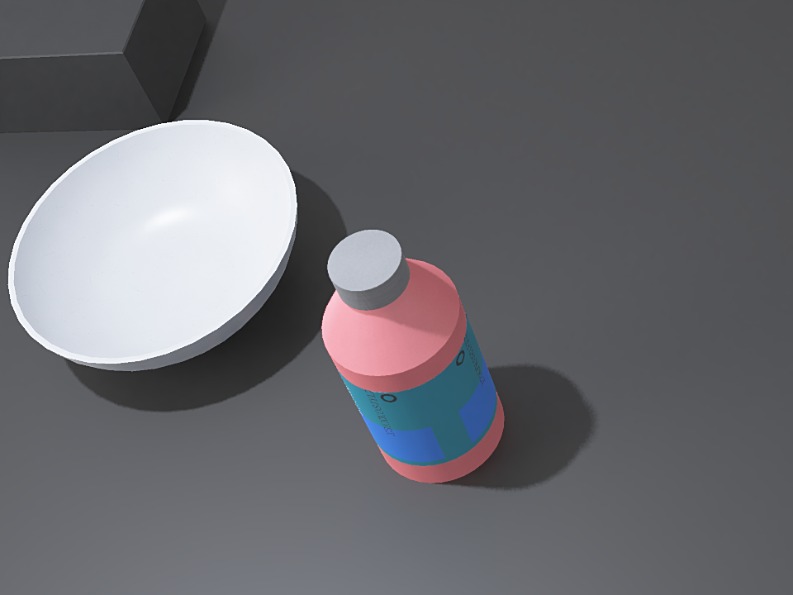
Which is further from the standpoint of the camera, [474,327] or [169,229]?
[169,229]

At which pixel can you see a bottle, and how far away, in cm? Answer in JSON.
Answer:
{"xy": [410, 359], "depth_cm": 62.0}

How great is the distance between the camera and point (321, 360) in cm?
74.6

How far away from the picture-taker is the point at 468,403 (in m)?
0.66

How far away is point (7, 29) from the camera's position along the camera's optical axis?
86.4 cm

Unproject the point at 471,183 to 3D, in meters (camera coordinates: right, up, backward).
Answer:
(0.038, 0.058, -0.788)

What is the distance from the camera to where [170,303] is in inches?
31.02

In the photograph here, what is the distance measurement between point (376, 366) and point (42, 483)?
213 mm

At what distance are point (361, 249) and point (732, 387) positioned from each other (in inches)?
7.12

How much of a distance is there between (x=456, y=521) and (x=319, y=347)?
0.12m

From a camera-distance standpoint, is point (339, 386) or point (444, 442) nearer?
point (444, 442)

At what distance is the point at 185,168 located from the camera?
81.7cm

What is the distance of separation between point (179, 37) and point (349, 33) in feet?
0.32

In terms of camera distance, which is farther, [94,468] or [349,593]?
[94,468]

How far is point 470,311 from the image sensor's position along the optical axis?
74.0cm

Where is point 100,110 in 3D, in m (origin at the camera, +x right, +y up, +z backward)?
(-0.164, 0.104, -0.870)

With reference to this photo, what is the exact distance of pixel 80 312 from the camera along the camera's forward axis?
31.09 inches

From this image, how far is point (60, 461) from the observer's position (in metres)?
0.75
